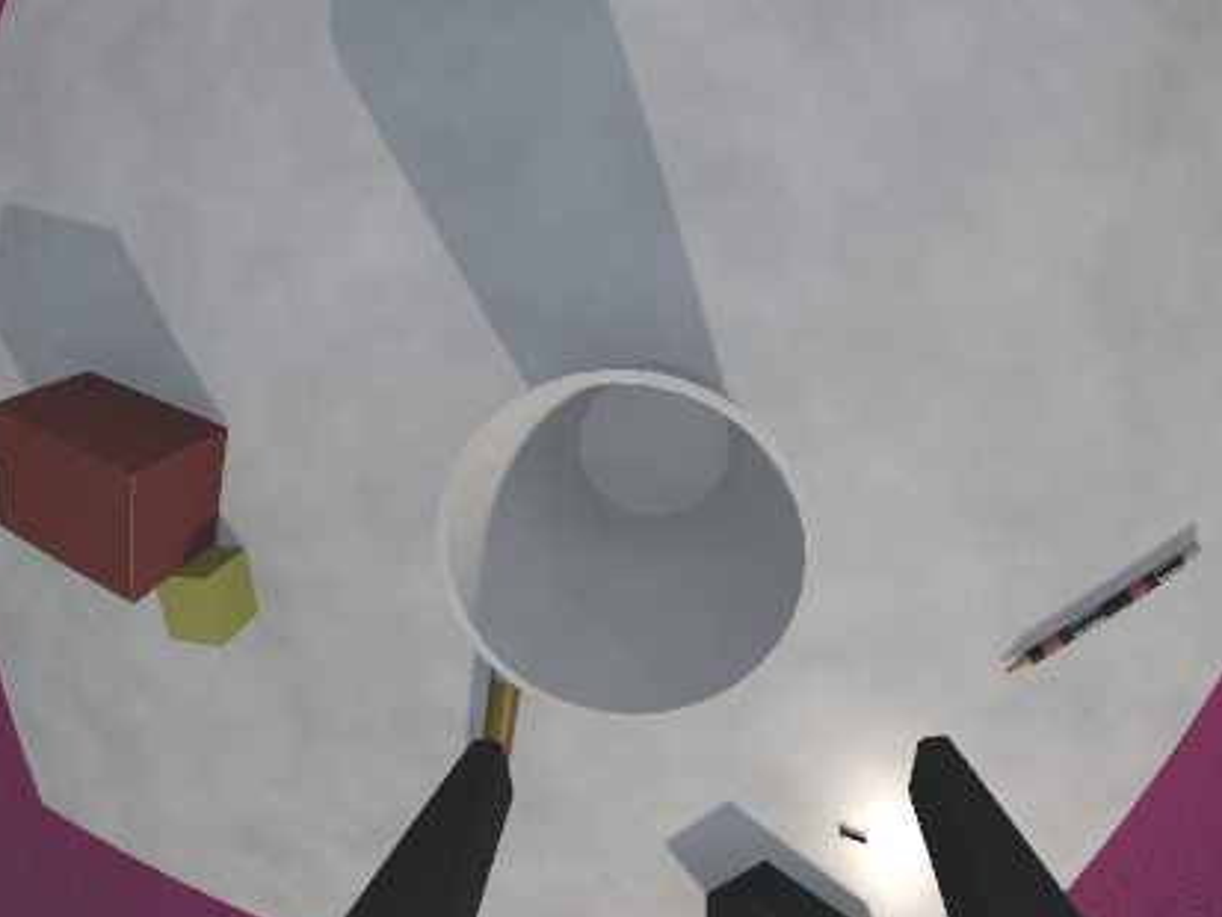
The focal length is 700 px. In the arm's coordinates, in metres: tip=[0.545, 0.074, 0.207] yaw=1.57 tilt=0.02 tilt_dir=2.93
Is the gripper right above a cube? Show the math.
Cube: pixel (208, 599)
Where the gripper would land: (706, 484)
Gap right in the picture ≈ -0.218 m
Gap up in the picture ≈ -0.035 m
Picture right, in the arm's axes = (cos(yaw), sin(yaw)) = (cos(1.57), sin(1.57)) = (0.001, 1.000)
Picture up, in the arm's axes = (-sin(yaw), cos(yaw)) = (-1.000, 0.001)
Move = gap right · picture right + gap up · picture up = -0.218 · (0.001, 1.000) + (-0.035) · (-1.000, 0.001) = (0.035, -0.218) m
Goal = tip + move = (0.545, 0.074) + (0.035, -0.218) = (0.580, -0.144) m
Distance to move = √(0.035² + (-0.218)²) = 0.221 m
Lined up (within 0.02 m)? 0.221 ≥ 0.02, so no
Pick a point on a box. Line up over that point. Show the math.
Box: pixel (107, 480)
Where the gripper would land: (706, 484)
Gap right in the picture ≈ -0.227 m
Gap up in the picture ≈ 0.031 m
Picture right, in the arm's axes = (cos(yaw), sin(yaw)) = (cos(1.57), sin(1.57)) = (0.001, 1.000)
Picture up, in the arm's axes = (-sin(yaw), cos(yaw)) = (-1.000, 0.001)
Move = gap right · picture right + gap up · picture up = -0.227 · (0.001, 1.000) + 0.031 · (-1.000, 0.001) = (-0.031, -0.227) m
Goal = tip + move = (0.545, 0.074) + (-0.031, -0.227) = (0.514, -0.153) m
Distance to move = √((-0.031)² + (-0.227)²) = 0.229 m
Lined up before moving (within 0.02 m)? 0.229 ≥ 0.02, so no
